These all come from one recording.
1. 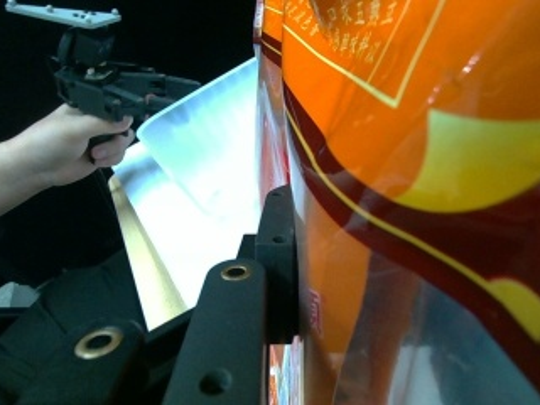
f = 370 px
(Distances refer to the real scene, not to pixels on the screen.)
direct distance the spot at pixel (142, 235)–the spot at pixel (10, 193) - 162 mm
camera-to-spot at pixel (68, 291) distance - 427 mm
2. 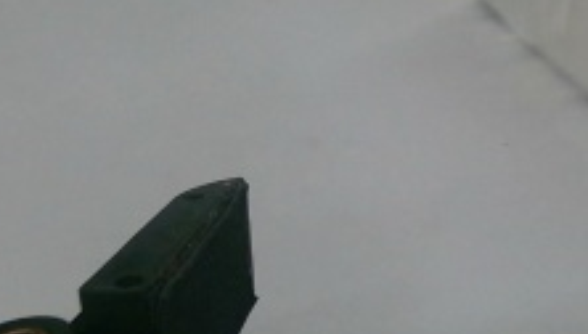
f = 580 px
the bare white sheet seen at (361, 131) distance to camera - 246 mm
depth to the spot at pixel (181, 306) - 75 mm
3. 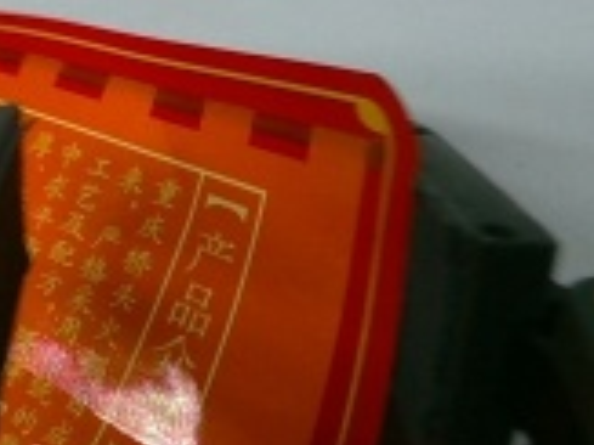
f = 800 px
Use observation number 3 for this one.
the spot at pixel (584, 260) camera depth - 111 mm
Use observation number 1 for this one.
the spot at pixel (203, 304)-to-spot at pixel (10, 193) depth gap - 350 mm
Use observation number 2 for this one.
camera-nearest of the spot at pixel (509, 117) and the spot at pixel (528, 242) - The spot at pixel (528, 242)
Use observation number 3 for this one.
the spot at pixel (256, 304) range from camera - 95 mm
